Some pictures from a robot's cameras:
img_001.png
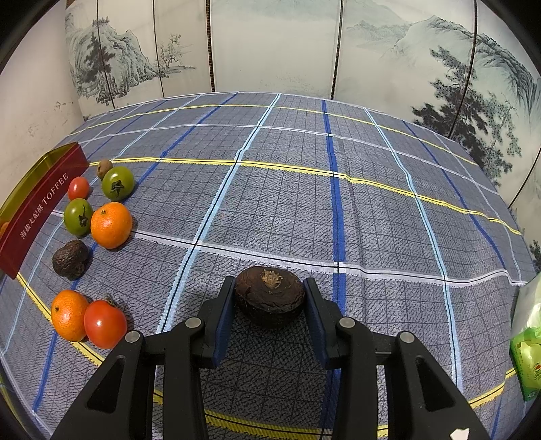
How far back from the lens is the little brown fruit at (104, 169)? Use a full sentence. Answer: The little brown fruit at (104, 169) lies at roughly 0.198 meters from the camera.
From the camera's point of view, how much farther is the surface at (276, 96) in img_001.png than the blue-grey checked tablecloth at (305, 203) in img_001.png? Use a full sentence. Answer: Taking the blue-grey checked tablecloth at (305, 203) in img_001.png as the reference, the surface at (276, 96) in img_001.png is farther away by 0.230 meters.
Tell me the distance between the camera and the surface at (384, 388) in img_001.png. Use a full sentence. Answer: Relative to the camera, the surface at (384, 388) in img_001.png sits at a depth of 0.081 meters.
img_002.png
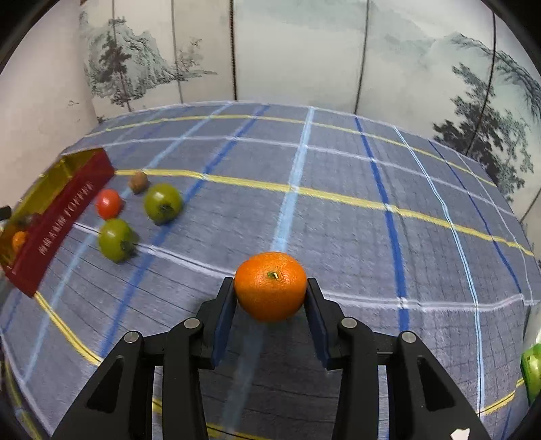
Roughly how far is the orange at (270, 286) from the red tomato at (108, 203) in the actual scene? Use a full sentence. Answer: In the real scene, the orange at (270, 286) and the red tomato at (108, 203) are separated by 0.197 meters, point to point.
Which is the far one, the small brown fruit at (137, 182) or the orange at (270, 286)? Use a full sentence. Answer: In this photo, of the small brown fruit at (137, 182) and the orange at (270, 286), the more distant one is the small brown fruit.
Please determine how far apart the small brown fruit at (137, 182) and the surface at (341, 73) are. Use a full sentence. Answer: Measured in 3D, the distance from the small brown fruit at (137, 182) to the surface at (341, 73) is 0.756 meters.
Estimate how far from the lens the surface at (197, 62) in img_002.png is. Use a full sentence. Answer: The estimated depth of the surface at (197, 62) in img_002.png from the camera is 0.728 meters.
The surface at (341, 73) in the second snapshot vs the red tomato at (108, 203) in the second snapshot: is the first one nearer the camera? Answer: No
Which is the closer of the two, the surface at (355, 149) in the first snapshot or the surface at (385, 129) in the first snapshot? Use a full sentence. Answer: Between the surface at (355, 149) in the first snapshot and the surface at (385, 129) in the first snapshot, the one closer to the camera is the surface at (355, 149) in the first snapshot.
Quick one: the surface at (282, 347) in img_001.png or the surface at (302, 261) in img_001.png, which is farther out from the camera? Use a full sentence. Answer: Of the surface at (302, 261) in img_001.png and the surface at (282, 347) in img_001.png, the one with the larger depth is the surface at (302, 261) in img_001.png.
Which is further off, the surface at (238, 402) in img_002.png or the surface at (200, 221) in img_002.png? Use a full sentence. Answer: Of the surface at (238, 402) in img_002.png and the surface at (200, 221) in img_002.png, the camera is farther from the surface at (200, 221) in img_002.png.
